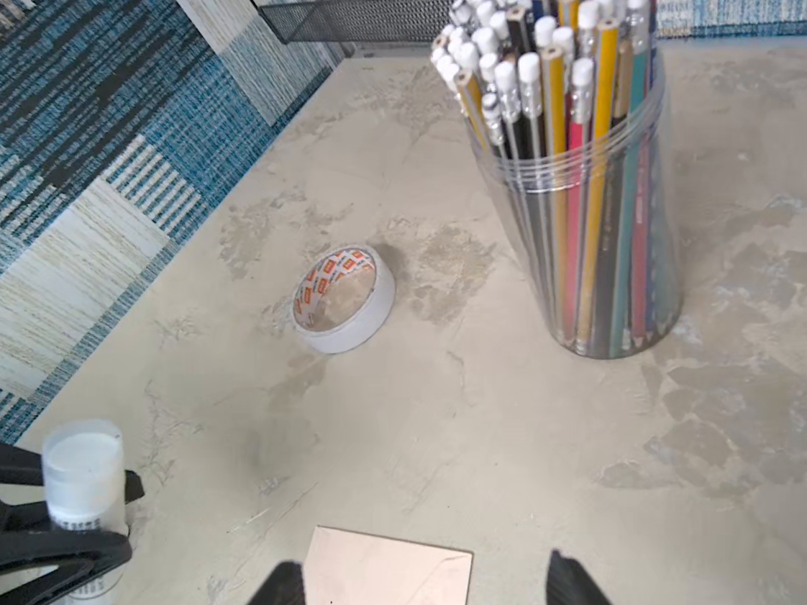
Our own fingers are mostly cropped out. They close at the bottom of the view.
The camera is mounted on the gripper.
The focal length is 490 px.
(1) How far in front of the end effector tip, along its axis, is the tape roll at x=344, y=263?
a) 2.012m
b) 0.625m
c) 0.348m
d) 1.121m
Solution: c
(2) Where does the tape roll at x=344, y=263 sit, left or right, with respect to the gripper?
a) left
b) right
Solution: a
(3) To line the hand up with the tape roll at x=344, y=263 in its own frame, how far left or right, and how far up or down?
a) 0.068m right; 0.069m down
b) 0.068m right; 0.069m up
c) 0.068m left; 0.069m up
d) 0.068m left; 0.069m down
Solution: d
